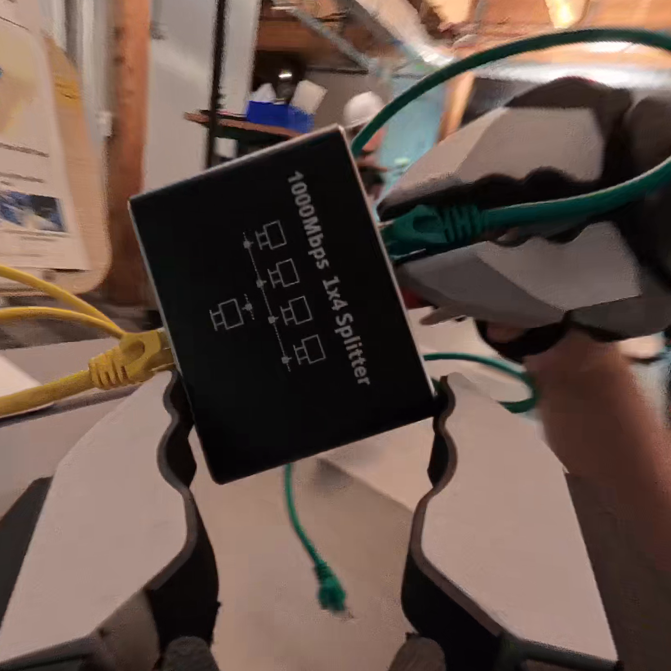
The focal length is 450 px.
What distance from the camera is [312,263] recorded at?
0.123 metres

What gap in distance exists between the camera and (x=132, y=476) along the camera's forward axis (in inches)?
3.27

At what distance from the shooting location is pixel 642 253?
0.173 metres

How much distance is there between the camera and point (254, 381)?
11.8 centimetres

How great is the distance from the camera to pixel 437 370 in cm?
96.9

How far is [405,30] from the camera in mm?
5520

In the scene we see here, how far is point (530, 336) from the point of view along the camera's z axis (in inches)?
7.07

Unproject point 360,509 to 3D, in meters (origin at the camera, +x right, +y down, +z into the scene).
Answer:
(0.022, 0.166, 0.405)

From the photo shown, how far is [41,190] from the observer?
424 mm

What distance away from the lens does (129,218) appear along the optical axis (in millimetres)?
2949

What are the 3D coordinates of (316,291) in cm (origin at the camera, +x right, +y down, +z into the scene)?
(-0.5, -1.0, 12.2)
